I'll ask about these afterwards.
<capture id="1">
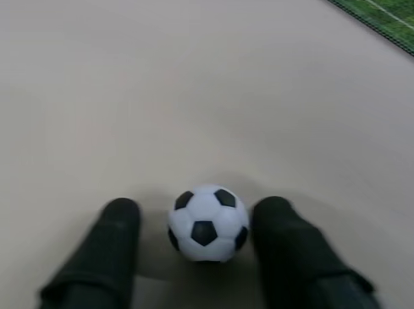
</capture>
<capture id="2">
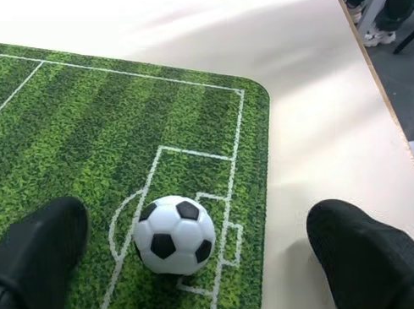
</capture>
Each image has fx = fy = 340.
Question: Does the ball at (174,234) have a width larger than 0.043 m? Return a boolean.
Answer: False

